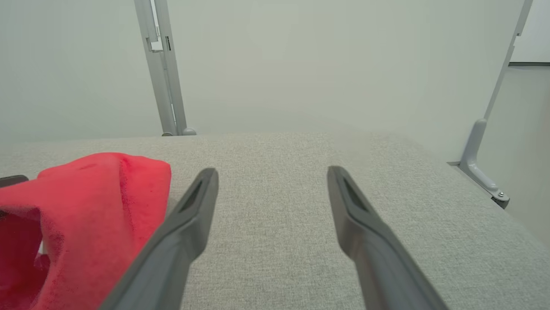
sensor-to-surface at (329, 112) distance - 86.0cm
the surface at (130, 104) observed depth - 76.9cm
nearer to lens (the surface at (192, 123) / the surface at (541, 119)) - The surface at (192, 123)
